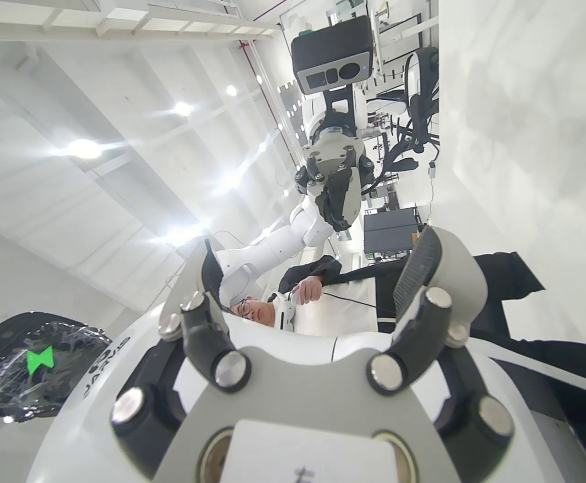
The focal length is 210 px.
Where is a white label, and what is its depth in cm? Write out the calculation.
Position in the image: (265, 452)
Opposite edges: (229, 451), (393, 451)
Apparent size = 393 - 229 = 164 px
Actual size ≈ 3.6 cm
Distance = focal length × actual size / apparent size = 210 × 3.6 / 164 = 4.6 cm
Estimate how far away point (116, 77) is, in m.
3.501
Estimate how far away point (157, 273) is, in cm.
422.4
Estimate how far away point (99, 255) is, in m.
3.551
